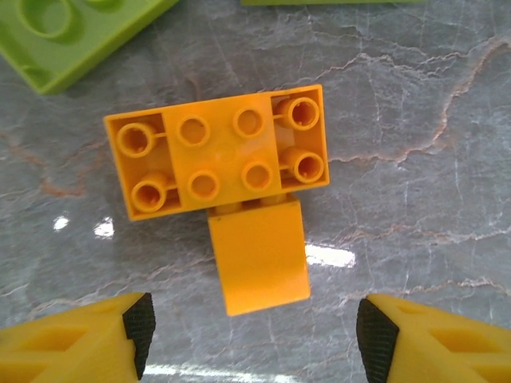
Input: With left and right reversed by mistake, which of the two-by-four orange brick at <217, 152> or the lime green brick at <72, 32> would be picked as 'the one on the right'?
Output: the lime green brick
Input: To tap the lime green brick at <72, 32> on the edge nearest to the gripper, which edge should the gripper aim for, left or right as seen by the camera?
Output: right
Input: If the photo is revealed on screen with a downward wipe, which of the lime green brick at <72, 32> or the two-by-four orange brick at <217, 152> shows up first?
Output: the lime green brick
